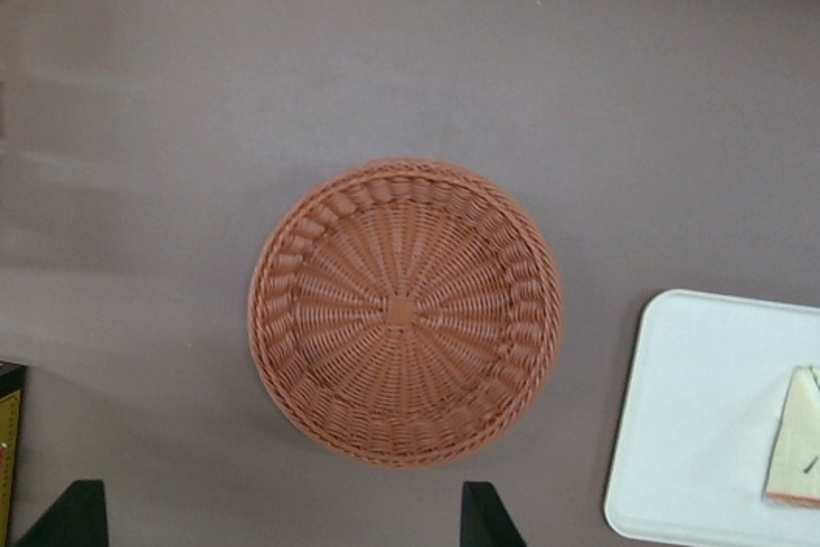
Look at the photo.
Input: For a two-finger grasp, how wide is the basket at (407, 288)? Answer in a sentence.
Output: The basket at (407, 288) is roughly 288 mm across.
